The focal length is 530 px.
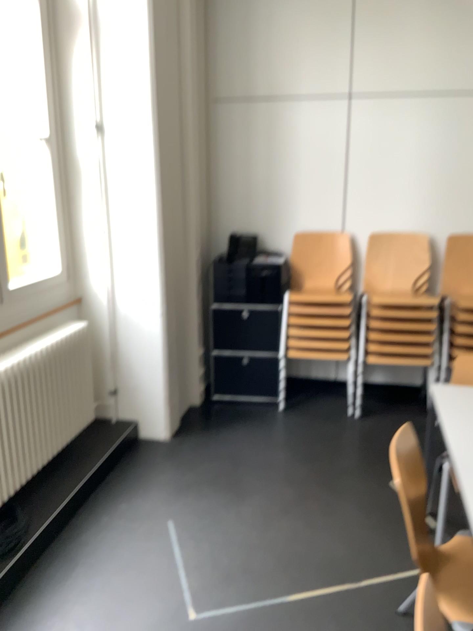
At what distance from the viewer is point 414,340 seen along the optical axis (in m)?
3.60

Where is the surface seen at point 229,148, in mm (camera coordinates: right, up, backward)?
(-47, 1186, -3926)

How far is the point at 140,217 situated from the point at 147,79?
2.42 feet

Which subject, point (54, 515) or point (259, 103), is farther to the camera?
point (259, 103)

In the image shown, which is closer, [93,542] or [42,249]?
[93,542]

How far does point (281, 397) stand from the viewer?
3.77 meters

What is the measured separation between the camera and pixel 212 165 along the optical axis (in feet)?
13.1

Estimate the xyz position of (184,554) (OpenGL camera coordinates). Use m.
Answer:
(-0.22, -1.05, -2.28)

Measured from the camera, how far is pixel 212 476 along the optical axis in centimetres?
288

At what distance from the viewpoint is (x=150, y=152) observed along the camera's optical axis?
2.95m

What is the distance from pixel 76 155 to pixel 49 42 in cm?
57

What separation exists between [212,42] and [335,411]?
108 inches

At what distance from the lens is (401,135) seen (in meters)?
3.65

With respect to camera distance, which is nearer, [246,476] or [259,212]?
[246,476]

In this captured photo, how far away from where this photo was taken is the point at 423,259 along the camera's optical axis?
12.2ft

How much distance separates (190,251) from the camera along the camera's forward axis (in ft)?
11.5

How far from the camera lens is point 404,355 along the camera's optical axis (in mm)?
3643

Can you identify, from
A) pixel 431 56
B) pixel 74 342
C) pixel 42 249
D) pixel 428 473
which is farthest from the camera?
pixel 431 56

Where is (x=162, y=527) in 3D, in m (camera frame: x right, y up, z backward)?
(-0.34, -1.01, -2.45)

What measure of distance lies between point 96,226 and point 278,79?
1697 millimetres

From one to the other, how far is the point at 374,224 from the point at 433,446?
1.88 m

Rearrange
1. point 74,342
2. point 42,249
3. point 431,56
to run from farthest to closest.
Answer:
point 431,56 → point 42,249 → point 74,342

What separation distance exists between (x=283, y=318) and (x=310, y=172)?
1080mm
